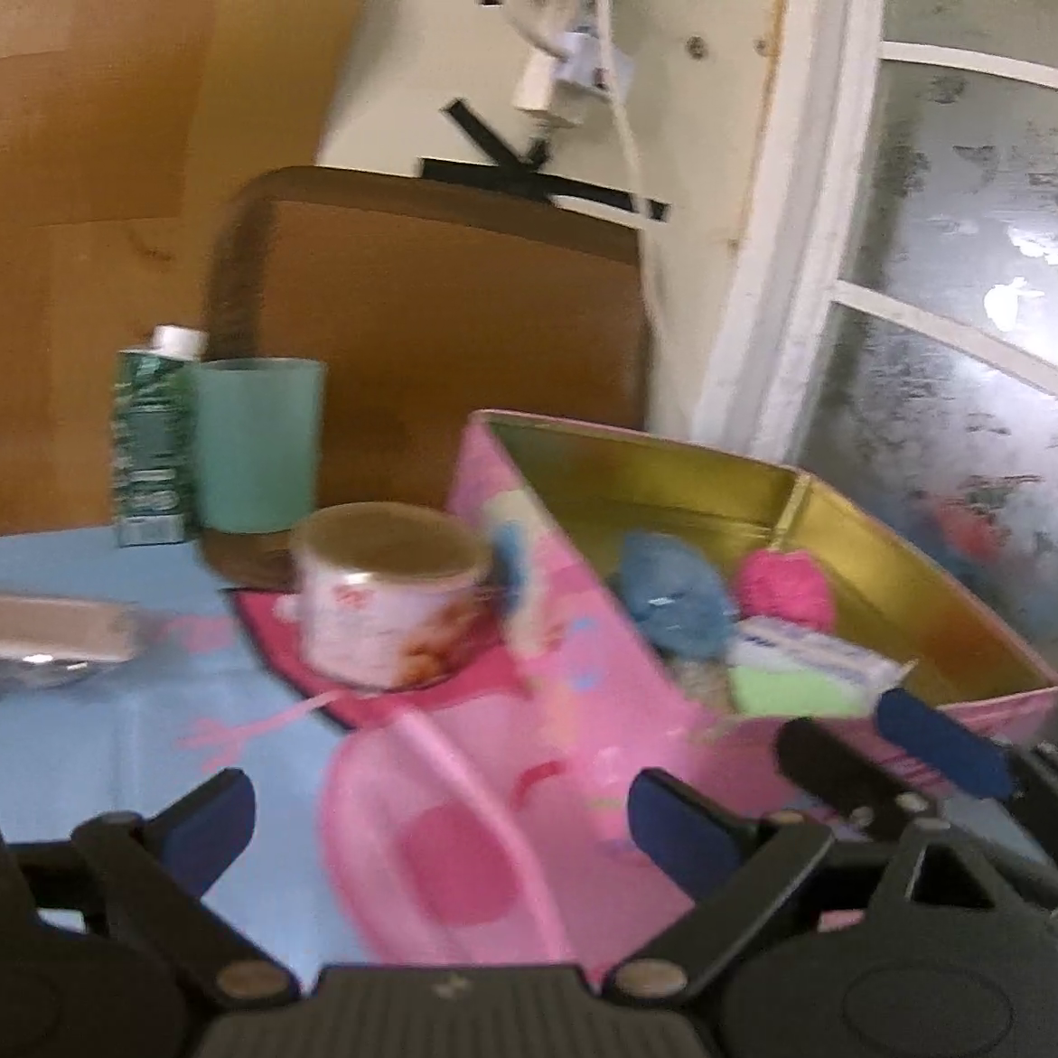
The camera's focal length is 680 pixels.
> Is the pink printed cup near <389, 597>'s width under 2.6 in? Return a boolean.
False
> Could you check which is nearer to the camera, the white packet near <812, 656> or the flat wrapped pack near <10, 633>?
flat wrapped pack
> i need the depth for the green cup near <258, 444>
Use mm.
371
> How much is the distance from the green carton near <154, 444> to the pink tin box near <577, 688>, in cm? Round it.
28
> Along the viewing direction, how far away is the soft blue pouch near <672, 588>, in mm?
312
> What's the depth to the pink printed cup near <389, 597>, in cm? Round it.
27
